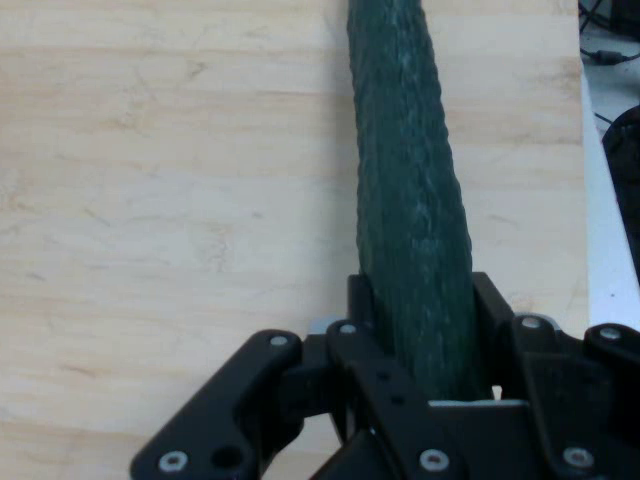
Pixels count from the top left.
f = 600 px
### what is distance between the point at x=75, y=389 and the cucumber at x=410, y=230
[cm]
17.5 centimetres

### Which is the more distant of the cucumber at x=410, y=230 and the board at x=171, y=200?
Probably the board.

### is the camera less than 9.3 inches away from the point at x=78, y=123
No.

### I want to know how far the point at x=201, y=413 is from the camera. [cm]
Looks like 11.7 centimetres.

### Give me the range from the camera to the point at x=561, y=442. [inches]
Roughly 3.9 inches.

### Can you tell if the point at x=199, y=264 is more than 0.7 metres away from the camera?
No.

